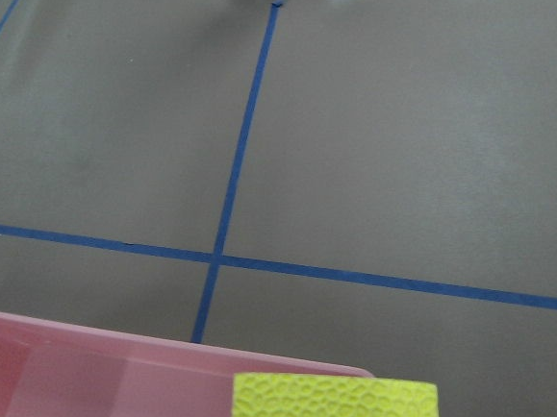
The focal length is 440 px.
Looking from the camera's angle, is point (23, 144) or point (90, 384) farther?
point (23, 144)

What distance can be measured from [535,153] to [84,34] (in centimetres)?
56.4

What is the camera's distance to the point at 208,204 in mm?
454

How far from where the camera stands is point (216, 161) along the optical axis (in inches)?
18.67

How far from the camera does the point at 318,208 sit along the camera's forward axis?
0.432 meters

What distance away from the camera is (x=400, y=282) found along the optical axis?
0.389m

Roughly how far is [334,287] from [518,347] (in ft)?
0.507

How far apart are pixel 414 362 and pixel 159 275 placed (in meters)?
0.243

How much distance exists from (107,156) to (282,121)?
0.199m

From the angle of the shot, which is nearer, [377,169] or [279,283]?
[279,283]

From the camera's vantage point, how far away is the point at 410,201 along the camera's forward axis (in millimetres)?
421

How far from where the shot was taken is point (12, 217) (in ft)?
1.582

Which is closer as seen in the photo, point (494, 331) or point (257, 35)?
point (494, 331)

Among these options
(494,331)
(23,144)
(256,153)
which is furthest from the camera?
(23,144)

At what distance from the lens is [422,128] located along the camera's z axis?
0.454 m

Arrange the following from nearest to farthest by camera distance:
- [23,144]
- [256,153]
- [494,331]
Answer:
[494,331]
[256,153]
[23,144]

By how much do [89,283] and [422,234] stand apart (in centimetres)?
32.0

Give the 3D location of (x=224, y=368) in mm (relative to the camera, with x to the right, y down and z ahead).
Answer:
(-43, 129, 359)

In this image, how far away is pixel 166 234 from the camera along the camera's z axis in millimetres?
445

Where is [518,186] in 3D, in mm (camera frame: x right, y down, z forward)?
(224, -20, 410)

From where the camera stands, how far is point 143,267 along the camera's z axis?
1.421 ft

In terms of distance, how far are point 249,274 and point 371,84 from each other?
24.9 centimetres

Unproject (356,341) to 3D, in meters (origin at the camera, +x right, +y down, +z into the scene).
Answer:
(0.066, 0.112, 0.373)
